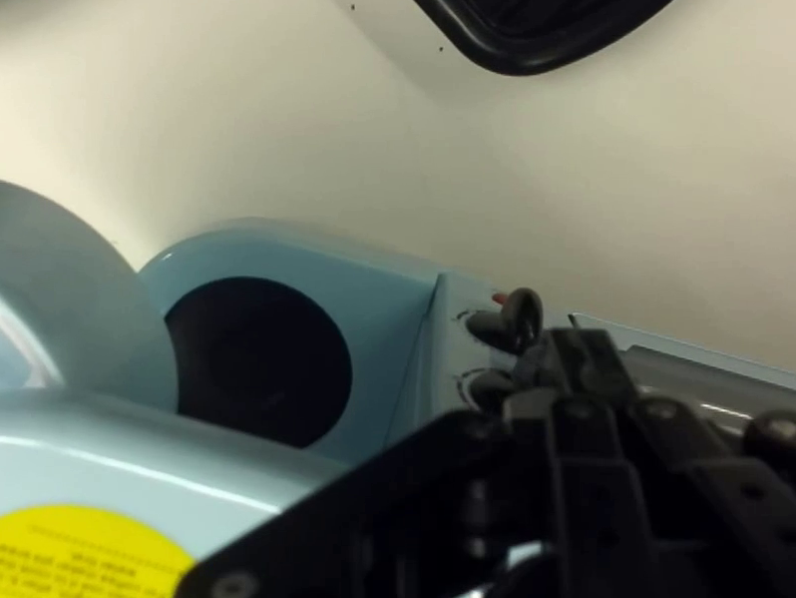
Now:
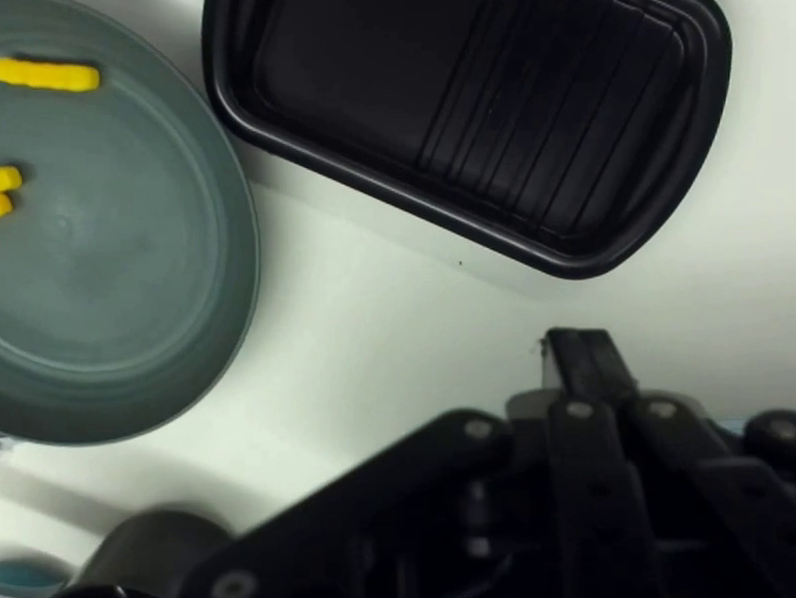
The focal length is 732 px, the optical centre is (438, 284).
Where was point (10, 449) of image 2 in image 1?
out of view
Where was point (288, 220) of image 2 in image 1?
out of view
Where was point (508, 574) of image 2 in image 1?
on the gripper
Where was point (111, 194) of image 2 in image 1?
out of view
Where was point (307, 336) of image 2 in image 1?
[111, 24]
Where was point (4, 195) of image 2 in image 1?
out of view
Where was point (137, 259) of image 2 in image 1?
out of view
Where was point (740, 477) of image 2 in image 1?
on the gripper
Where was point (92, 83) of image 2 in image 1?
out of view
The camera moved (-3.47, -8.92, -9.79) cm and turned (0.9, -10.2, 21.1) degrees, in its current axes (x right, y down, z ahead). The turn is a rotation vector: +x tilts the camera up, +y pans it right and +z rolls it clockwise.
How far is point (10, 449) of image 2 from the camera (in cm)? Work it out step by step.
In image 1: out of view, so can't triangulate
Depth by eye ≈ 47.4 cm
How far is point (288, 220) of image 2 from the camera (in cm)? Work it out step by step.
In image 1: out of view, so can't triangulate
Depth by eye ≈ 41.1 cm
